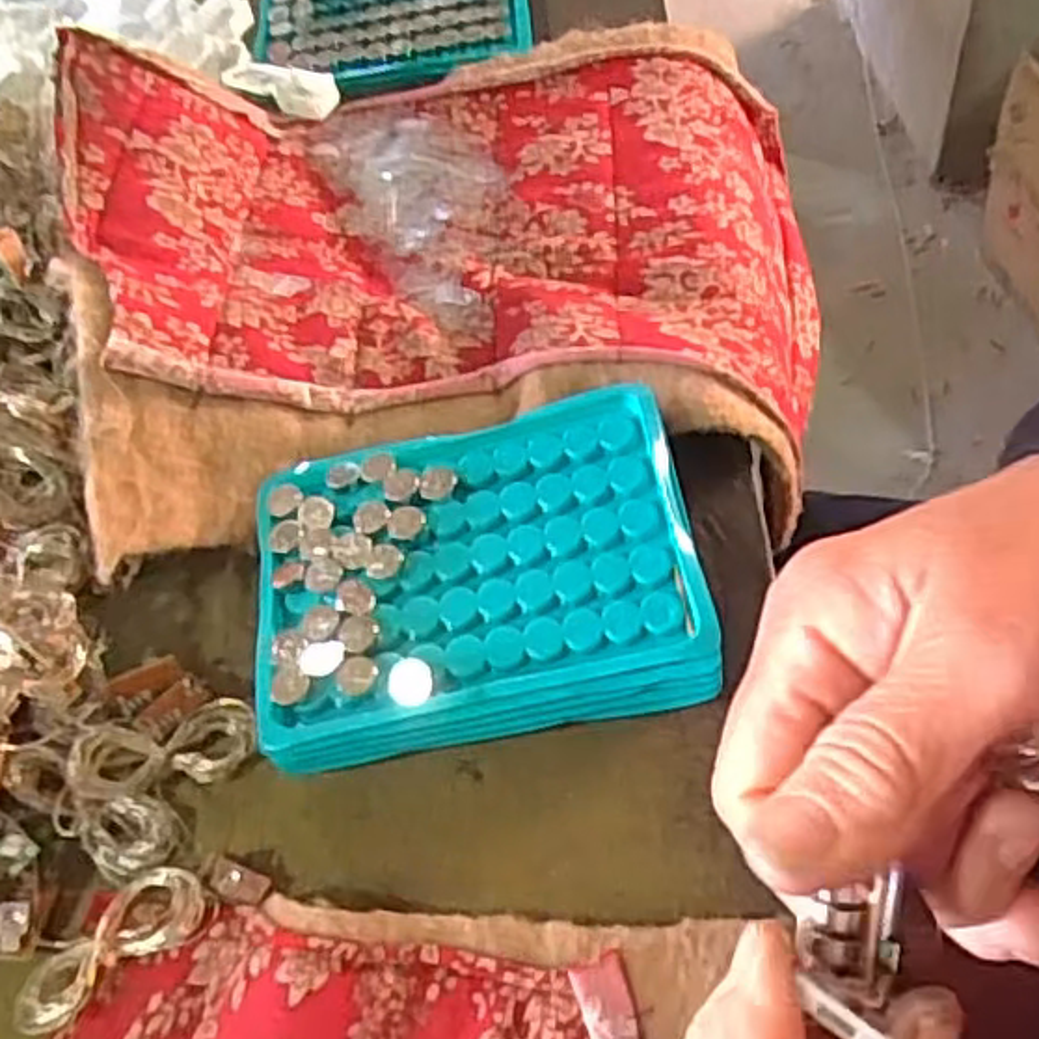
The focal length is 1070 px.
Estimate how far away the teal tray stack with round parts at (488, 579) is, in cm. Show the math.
Opposite edges: (253, 647), (704, 570)
Real size ≈ 14.0 cm
Size in the image = sqrt((704 - 253)^2 + (647 - 570)^2) = 458 px
Depth = focal length * real size / size in the image = 1070 * 14.0 / 458 = 32.7 cm
